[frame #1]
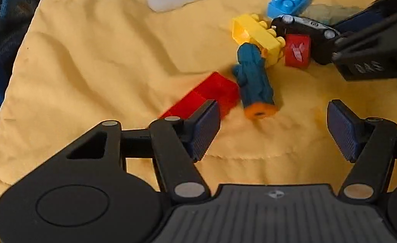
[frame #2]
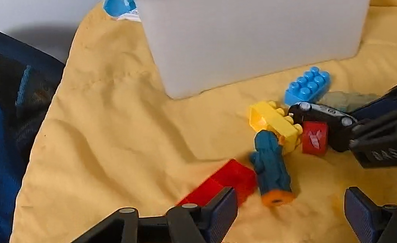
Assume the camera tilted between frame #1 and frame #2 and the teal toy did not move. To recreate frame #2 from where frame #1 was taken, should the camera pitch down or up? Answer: Up
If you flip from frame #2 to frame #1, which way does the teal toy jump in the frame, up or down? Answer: Up
